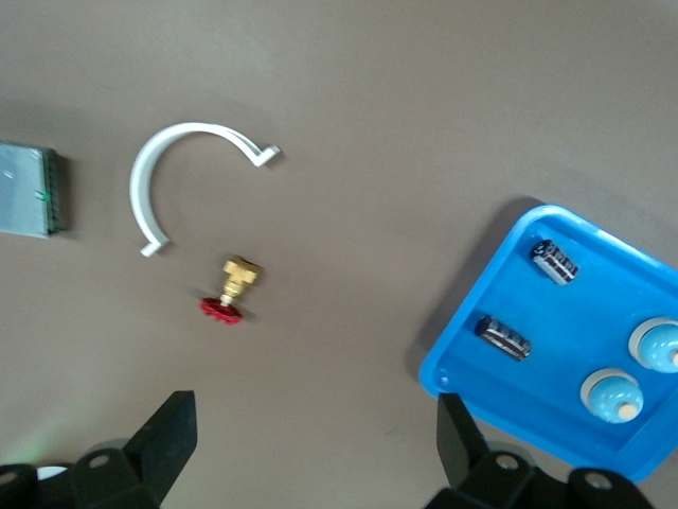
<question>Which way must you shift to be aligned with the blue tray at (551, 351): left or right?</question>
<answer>right</answer>
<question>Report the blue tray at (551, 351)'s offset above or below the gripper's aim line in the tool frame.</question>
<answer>82 mm down</answer>
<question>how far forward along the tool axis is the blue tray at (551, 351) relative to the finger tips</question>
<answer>337 mm</answer>
